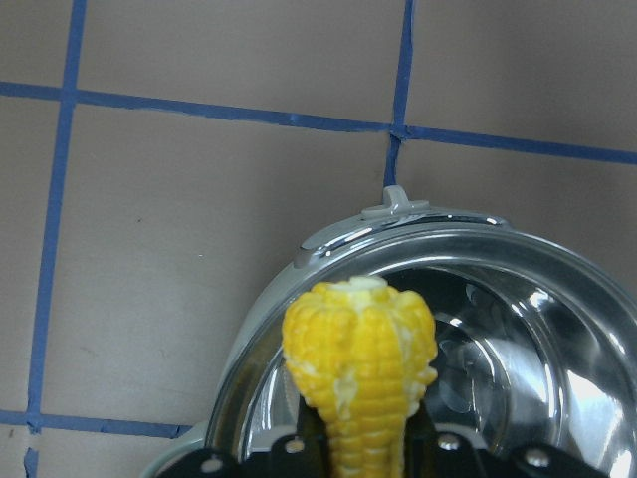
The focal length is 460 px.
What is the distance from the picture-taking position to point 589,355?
247 mm

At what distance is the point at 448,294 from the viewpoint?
0.29 m

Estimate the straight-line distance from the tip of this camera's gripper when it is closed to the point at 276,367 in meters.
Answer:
0.07

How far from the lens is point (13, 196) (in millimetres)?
335

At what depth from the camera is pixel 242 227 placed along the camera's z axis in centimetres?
34.3

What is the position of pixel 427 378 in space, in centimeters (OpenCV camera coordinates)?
(3.0, 4.0, 13.2)

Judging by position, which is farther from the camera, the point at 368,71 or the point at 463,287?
the point at 368,71

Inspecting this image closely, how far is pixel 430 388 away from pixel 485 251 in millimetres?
132

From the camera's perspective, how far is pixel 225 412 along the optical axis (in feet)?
0.70

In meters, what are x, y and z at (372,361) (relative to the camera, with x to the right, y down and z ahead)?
(0.013, 0.033, 0.124)

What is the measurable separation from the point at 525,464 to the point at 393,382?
3.6 cm

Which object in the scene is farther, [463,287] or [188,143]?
[188,143]

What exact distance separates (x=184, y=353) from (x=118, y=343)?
0.159 feet

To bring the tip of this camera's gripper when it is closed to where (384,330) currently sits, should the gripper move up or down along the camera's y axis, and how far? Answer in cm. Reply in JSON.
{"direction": "up", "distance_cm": 3.3}

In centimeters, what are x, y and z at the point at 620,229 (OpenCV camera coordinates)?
(23.1, -0.7, 35.6)

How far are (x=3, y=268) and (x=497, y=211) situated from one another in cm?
36.9

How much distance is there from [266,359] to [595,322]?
16.5 centimetres

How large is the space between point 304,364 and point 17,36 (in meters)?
0.35

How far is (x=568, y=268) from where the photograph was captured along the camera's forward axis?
22.5 centimetres

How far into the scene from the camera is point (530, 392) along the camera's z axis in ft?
0.94

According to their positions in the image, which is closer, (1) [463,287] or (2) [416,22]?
(1) [463,287]

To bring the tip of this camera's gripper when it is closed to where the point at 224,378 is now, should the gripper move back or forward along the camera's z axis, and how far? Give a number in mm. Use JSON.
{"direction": "forward", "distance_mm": 54}

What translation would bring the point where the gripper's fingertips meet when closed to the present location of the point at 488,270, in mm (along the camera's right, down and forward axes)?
(79, -41, 92)

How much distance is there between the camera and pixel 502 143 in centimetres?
35.0

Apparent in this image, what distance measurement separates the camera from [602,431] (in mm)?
252
